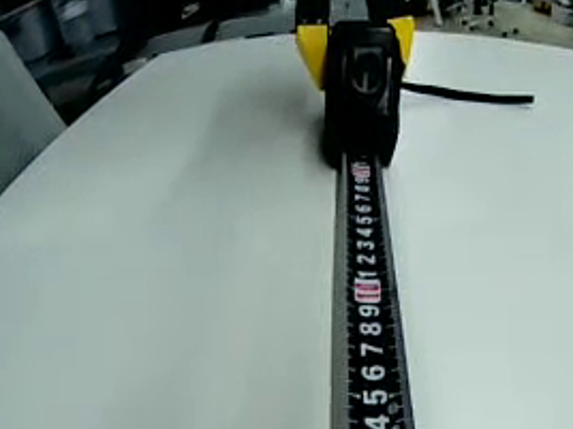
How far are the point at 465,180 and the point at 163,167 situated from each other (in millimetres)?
208

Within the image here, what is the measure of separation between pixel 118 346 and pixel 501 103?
35.6 cm

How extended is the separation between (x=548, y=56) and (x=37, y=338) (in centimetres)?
63.7

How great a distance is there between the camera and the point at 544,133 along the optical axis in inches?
12.47

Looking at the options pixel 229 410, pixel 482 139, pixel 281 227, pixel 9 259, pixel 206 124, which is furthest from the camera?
pixel 206 124

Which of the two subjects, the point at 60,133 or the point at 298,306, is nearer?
the point at 298,306

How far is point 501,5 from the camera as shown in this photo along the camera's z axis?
4259 mm

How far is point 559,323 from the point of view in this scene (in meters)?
0.164

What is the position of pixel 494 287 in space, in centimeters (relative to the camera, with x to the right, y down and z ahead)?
(9.4, 3.1, 18.7)

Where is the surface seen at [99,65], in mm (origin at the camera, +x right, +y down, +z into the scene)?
(-545, -443, 1171)

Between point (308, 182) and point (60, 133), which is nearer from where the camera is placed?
point (308, 182)

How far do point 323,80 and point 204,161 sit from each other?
0.325 feet

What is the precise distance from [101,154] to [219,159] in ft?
0.408

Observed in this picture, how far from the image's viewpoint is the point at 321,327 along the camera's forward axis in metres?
0.182

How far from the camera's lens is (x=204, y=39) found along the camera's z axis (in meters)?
1.084

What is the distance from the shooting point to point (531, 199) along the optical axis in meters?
0.241

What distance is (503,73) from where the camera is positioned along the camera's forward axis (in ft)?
1.454

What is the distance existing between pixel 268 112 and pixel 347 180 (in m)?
0.164

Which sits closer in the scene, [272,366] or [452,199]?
[272,366]

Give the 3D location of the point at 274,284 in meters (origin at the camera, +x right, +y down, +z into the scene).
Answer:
(-0.006, 0.032, 0.206)

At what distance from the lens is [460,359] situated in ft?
0.518

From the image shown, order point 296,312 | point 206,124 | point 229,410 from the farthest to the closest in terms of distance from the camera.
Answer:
point 206,124
point 296,312
point 229,410

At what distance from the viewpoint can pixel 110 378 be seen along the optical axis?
0.175 metres
